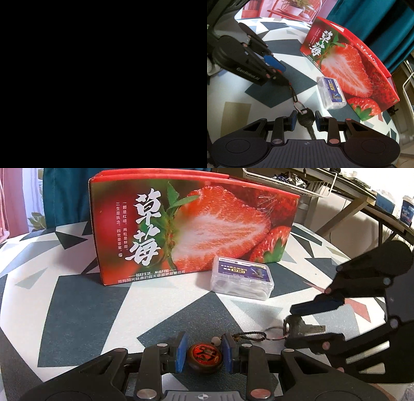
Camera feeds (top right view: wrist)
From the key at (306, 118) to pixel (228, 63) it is 5.2 in.
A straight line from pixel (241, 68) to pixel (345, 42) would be 8.3 in long.
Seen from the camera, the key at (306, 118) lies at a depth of 5.9 in.
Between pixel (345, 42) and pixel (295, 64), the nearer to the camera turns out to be pixel (345, 42).
